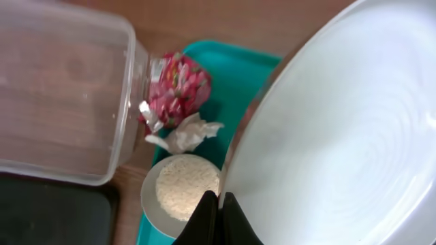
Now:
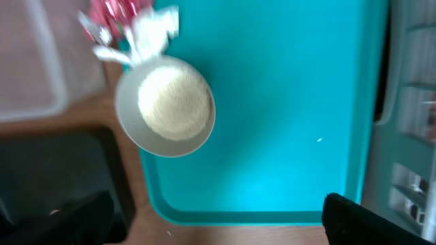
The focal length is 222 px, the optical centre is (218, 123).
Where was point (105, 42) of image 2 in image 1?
[156, 130]
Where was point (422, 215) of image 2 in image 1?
out of view
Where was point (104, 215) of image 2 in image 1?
on the gripper
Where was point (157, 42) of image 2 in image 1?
[193, 143]
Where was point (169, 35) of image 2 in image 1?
[205, 139]
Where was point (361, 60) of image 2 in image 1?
hidden
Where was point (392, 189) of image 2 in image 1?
out of view
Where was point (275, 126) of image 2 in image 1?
hidden
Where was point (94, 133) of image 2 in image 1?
[102, 193]
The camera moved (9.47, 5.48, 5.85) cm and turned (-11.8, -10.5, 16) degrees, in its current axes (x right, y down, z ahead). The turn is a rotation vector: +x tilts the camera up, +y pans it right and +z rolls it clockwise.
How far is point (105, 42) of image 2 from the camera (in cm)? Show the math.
Match in image 1: (156, 130)
Lens distortion: small
With the camera's turn undone = (156, 130) rotated by (11.8, 10.5, -16) degrees = (195, 96)
Shift in x = 195 - 105 = 90 px
Pixels from centre = 195 - 218 = -23 px
Depth = (focal length × move right - pixels from centre × move ahead) / shift = (222 × 9.47 - (-23) × 5.85) / 90 = (2102.34 - (-134.55)) / 90 = 2236.89 / 90 = 24.9 cm
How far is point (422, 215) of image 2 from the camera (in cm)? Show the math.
Match in image 1: out of view, so can't triangulate
Depth by eye ≈ 21.5 cm
